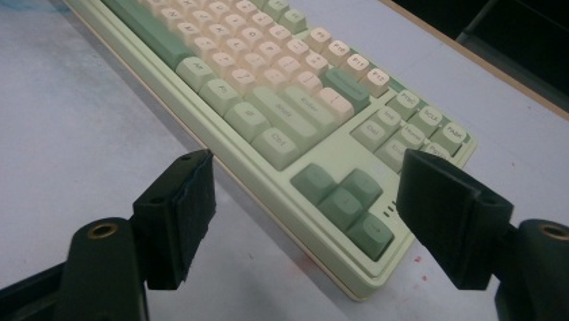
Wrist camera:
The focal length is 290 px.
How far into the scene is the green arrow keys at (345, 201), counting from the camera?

approximately 146 mm

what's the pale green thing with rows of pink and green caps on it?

it's a computer keyboard.

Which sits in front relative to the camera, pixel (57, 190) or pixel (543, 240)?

pixel (543, 240)

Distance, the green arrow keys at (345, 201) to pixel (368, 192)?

approximately 17 mm

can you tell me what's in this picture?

a pale green keyboard with pink and green keys sits on a light, slightly stained surface, with black gripper fingers on either side in front.

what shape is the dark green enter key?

a rounded rectangle

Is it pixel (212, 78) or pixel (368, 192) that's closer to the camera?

pixel (368, 192)

